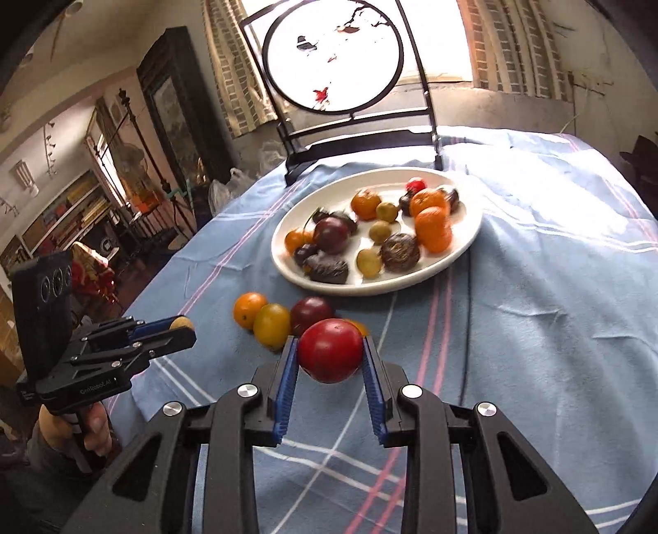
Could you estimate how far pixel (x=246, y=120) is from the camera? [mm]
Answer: 1069 mm
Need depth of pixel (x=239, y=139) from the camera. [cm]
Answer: 141.7 cm
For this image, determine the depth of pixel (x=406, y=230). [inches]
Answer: 11.4 in
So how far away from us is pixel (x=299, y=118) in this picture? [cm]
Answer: 120.8 cm
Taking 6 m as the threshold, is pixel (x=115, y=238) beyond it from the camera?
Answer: No
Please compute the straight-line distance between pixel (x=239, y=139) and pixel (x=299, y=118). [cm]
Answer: 47.9 cm
